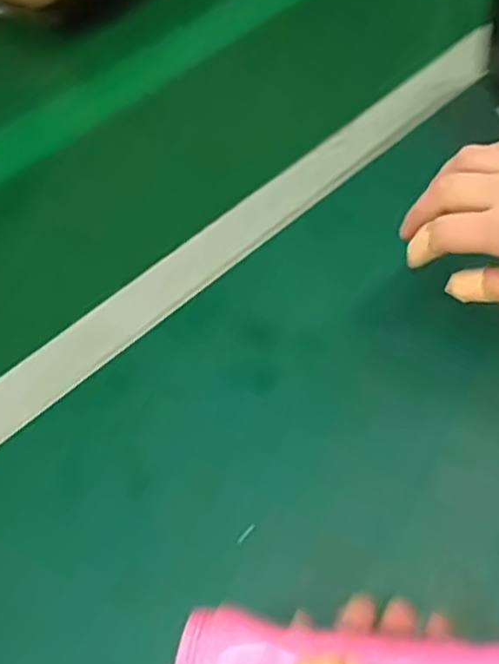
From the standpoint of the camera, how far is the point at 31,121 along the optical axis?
0.673 meters

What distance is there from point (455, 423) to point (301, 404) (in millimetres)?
99

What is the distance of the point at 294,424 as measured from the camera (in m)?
0.443

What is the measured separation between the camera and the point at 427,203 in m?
0.373

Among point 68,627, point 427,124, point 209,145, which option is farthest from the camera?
point 209,145

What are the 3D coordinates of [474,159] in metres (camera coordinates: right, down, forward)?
(0.124, -0.095, 0.358)

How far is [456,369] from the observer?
1.425 ft

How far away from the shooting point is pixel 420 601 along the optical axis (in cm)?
38.9

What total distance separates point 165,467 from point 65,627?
0.319ft

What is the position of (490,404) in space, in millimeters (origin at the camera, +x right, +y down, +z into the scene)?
(154, 46, 425)

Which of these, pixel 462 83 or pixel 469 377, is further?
pixel 462 83

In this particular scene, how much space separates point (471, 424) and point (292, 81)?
423mm

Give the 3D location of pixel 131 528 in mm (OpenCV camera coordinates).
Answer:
(-66, 112, 414)

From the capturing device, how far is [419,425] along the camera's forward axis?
0.430 m

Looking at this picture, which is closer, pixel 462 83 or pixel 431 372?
pixel 431 372

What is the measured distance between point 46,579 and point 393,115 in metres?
0.408

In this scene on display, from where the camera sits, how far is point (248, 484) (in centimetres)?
43.4

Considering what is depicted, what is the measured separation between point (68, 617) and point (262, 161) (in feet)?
1.528

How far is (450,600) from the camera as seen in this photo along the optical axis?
385 millimetres

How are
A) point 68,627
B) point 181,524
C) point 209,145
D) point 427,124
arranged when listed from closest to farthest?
point 68,627 < point 181,524 < point 427,124 < point 209,145

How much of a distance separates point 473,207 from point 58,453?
10.98 inches

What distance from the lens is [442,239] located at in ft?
1.159

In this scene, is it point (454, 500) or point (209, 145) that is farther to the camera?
point (209, 145)
